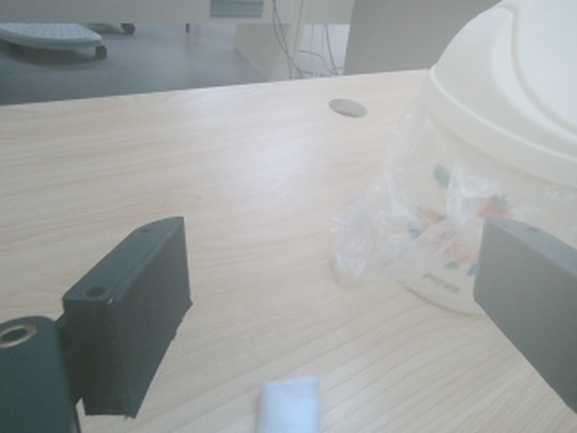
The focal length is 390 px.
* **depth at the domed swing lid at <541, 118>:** 7.4 inches
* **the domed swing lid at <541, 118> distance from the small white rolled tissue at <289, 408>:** 7.5 inches
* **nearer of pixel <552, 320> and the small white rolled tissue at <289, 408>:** pixel <552, 320>
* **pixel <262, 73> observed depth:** 77.3 inches
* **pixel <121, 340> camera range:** 2.6 inches
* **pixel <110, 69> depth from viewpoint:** 69.4 inches
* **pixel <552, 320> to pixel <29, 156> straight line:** 14.9 inches
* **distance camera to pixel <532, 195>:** 8.0 inches
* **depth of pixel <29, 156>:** 13.0 inches
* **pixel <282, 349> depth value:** 9.4 inches
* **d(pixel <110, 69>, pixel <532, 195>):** 76.0 inches
